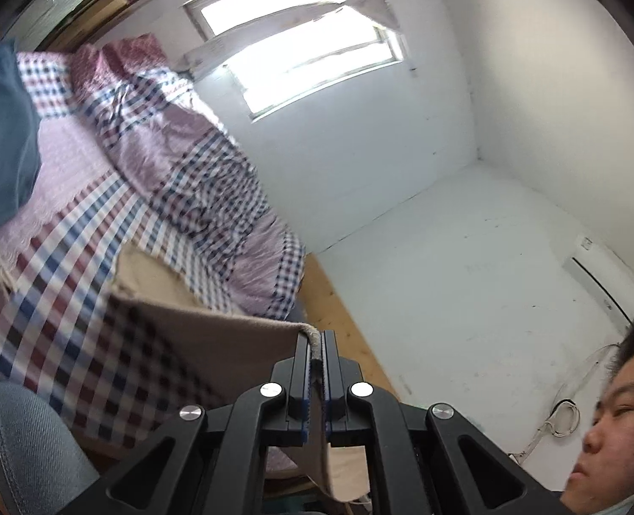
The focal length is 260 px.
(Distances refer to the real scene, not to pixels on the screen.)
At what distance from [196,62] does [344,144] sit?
1.121 meters

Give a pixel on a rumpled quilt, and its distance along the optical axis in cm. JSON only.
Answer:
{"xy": [182, 154], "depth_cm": 89.3}

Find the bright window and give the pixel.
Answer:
(301, 57)

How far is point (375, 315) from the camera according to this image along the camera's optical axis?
62.32 inches

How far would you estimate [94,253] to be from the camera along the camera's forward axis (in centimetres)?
37.5

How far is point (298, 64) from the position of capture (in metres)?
1.361

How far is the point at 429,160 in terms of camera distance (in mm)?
2019

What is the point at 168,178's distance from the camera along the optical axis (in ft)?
2.696

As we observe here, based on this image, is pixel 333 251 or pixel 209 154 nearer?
pixel 209 154

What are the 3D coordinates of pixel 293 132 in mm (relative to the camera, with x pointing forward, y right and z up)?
(1539, -150, 800)

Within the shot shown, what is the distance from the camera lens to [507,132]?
1.596 metres

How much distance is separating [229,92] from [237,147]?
43.8cm

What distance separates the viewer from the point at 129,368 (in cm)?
34.0

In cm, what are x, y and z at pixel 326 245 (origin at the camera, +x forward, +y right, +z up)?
(215.7, 7.8, 9.8)

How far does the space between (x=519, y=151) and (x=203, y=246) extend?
2424 mm

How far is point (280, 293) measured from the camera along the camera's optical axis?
4.095ft

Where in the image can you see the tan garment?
(216, 337)

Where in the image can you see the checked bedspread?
(63,290)

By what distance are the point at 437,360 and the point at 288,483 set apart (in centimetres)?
98.0

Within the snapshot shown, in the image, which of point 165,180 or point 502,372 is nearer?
point 165,180

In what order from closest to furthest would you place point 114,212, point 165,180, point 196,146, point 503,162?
1. point 114,212
2. point 165,180
3. point 196,146
4. point 503,162

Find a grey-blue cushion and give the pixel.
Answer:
[4, 146]
